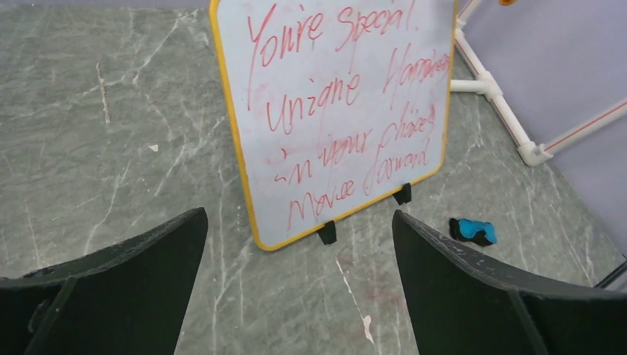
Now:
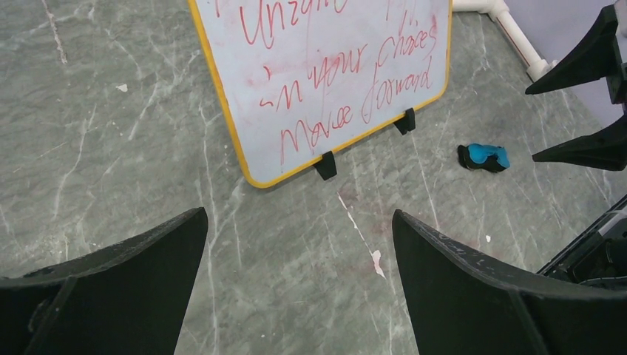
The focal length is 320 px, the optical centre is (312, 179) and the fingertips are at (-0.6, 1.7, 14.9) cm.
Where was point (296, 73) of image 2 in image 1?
[309, 154]
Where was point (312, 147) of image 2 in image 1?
[316, 215]
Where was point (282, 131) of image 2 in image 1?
[291, 201]
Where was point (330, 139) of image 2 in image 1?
[333, 209]
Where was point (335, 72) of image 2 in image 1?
[342, 153]
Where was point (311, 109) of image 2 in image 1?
[319, 183]
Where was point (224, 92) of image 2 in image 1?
[245, 169]
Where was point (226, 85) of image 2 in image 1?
[248, 164]
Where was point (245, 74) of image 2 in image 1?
[265, 155]
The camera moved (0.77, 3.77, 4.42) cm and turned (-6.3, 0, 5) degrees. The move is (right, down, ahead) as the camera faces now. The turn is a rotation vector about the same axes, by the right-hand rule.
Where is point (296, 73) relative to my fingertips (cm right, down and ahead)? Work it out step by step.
Match in image 1: (309, 154)
Lens distortion: small
Corrected for the turn = (309, 154) rotated by (6.3, 0, -5) degrees = (305, 119)
Shift in y = 119 - 73 = 46 px
Pixels from centre = 119 - 179 = -60 px
Depth = (focal length * move down - pixels from centre * move ahead) / shift = (320 * 3.77 - (-60) * 4.42) / 46 = (1206.4 - (-265.2)) / 46 = 1471.6 / 46 = 32.0 cm
Right of the camera = (x - centre x) * depth / focal length = (296 - 312) * 32.0 / 320 = -1.6 cm
Down from the camera = (y - centre y) * depth / focal length = (73 - 179) * 32.0 / 320 = -10.6 cm
From the fingertips = (right, down, depth) - fingertips = (-1.6, -10.6, 32.0) - (-0.6, 1.7, 14.9) = (-1.0, -12.3, 17.1) cm
Between the fingers? no
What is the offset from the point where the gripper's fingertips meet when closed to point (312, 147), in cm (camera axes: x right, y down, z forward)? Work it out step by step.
Match in image 1: (316, 215)
Lens distortion: small
Corrected for the turn = (316, 215) rotated by (6.3, 0, -5) degrees = (318, 179)
Shift in y = 179 - 147 = 32 px
Pixels from centre = 179 - 179 = 0 px
Depth = (focal length * move down - pixels from centre * move ahead) / shift = (320 * 3.77 - 0 * 4.42) / 32 = (1206.4 - 0) / 32 = 1206.4 / 32 = 37.7 cm
Right of the camera = (x - centre x) * depth / focal length = (312 - 312) * 37.7 / 320 = 0.0 cm
Down from the camera = (y - centre y) * depth / focal length = (147 - 179) * 37.7 / 320 = -3.8 cm
From the fingertips = (right, down, depth) - fingertips = (0.0, -3.8, 37.7) - (-0.6, 1.7, 14.9) = (0.6, -5.5, 22.8) cm
Between the fingers? no
